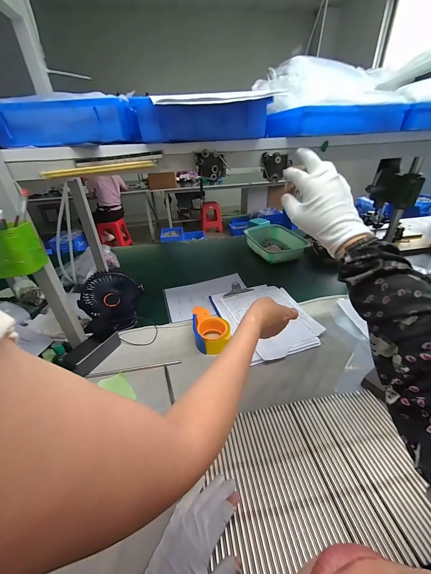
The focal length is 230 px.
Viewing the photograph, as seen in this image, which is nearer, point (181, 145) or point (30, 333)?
point (181, 145)

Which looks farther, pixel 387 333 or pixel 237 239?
pixel 237 239

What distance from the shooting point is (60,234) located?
2.711 feet

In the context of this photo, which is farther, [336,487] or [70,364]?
[70,364]

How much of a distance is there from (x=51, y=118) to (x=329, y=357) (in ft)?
2.507

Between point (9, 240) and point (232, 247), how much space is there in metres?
1.190

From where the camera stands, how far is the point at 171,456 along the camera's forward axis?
159 millimetres

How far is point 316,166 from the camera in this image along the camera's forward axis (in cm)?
31.8

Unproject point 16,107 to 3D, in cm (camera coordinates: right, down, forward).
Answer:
(-33.7, -30.4, 39.1)

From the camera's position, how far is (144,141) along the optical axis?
415 millimetres

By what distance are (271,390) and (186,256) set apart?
1041 mm

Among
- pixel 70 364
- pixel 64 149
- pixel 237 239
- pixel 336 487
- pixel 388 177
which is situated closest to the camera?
pixel 336 487

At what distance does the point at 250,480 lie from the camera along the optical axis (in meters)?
0.370

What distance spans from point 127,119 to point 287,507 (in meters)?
0.709

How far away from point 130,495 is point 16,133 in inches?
22.23

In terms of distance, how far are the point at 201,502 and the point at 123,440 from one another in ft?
0.959

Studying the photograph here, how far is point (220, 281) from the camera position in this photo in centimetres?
93.1

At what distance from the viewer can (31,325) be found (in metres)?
0.687

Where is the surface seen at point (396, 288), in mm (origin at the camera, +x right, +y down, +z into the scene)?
(195, 2, 249)

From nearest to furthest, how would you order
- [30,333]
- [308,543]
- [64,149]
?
[308,543], [64,149], [30,333]

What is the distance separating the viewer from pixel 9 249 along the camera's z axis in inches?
15.16

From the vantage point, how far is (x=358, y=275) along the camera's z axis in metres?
0.269

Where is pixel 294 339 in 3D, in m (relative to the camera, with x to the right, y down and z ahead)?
(0.211, 0.140, 0.614)
